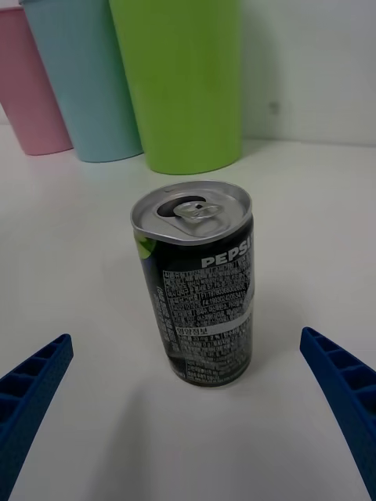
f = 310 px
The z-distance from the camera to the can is 4.9 in.
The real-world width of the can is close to 1.9 in.
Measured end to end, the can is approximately 4.3 in.
